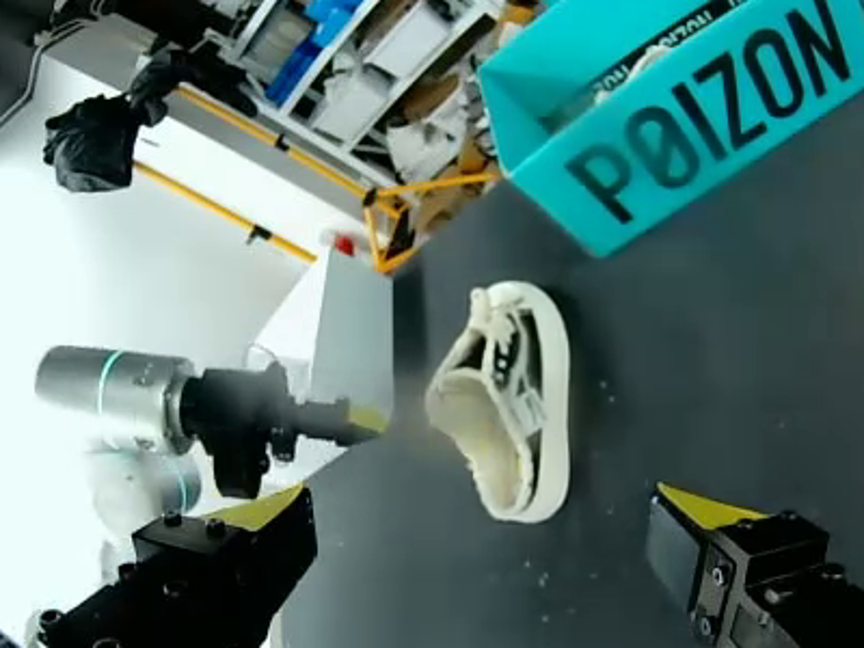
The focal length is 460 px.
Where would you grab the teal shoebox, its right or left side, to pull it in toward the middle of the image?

left

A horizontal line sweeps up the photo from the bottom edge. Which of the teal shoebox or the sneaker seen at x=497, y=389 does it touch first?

the sneaker

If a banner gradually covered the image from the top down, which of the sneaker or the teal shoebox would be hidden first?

the teal shoebox

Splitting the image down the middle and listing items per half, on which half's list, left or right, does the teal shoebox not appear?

left

